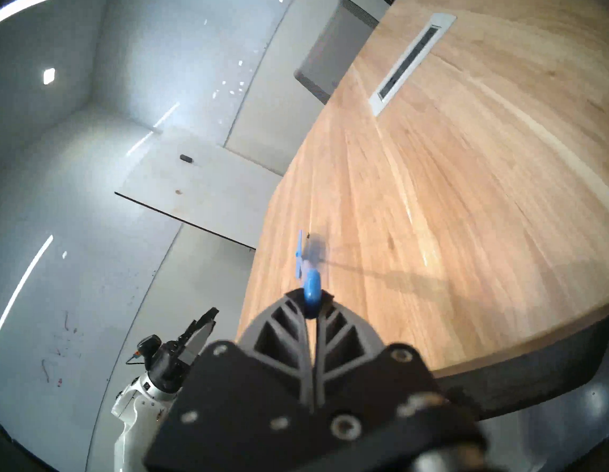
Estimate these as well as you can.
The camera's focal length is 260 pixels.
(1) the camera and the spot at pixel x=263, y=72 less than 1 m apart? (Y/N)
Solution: N
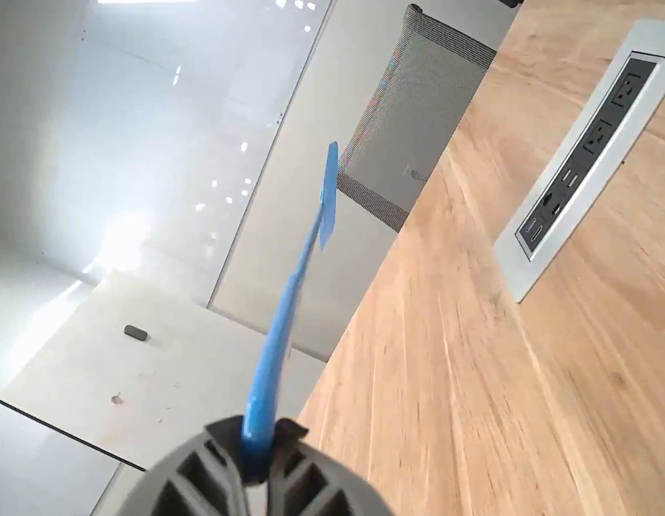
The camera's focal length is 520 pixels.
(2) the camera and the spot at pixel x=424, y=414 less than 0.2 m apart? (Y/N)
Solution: N
